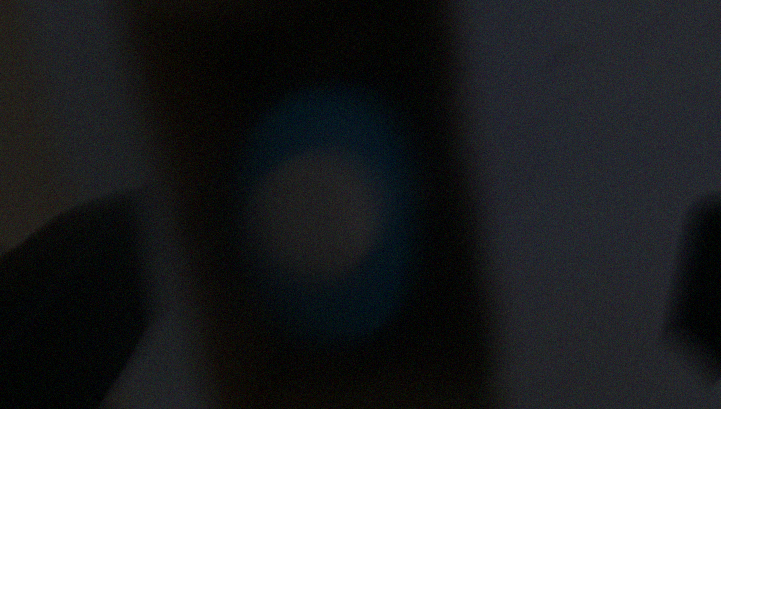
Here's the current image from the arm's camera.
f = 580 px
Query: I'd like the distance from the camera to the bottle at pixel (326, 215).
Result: 15 cm
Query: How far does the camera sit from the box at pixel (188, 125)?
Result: 20 cm
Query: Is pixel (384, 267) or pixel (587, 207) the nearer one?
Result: pixel (384, 267)
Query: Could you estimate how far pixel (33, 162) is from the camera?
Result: 37 cm
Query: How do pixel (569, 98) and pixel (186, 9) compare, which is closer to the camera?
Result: pixel (186, 9)
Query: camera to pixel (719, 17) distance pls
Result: 32 cm
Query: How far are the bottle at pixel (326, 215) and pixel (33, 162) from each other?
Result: 30 cm
